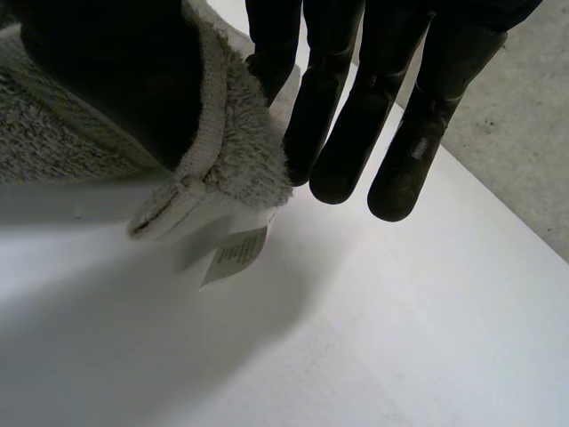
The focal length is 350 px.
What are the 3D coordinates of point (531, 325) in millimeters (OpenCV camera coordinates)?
(261, 120, 362)

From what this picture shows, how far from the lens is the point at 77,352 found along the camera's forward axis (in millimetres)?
178

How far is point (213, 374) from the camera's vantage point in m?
0.198

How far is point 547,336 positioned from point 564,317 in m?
0.067

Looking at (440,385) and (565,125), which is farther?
(565,125)

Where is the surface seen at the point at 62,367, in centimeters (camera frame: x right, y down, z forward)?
(-10.8, 7.8, 17.1)

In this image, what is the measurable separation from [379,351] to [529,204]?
1.565ft

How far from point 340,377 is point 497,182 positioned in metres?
0.512

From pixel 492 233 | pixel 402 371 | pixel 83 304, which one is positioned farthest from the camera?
pixel 492 233

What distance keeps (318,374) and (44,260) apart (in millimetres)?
179

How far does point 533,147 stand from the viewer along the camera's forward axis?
552mm

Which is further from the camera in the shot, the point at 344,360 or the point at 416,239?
the point at 416,239

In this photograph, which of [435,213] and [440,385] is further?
[435,213]

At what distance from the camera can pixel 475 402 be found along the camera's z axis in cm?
26.8

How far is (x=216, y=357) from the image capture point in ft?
0.672

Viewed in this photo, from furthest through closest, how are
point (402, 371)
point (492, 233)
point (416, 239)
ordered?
point (492, 233)
point (416, 239)
point (402, 371)

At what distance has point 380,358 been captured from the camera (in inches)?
10.00

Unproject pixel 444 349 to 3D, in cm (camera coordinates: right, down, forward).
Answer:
(13.3, 11.3, 28.4)

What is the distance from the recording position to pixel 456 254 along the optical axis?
0.382m

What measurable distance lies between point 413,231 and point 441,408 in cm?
17.1

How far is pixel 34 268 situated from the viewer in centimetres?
19.2

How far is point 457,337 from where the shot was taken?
0.980ft

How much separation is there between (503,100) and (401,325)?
1.541 ft
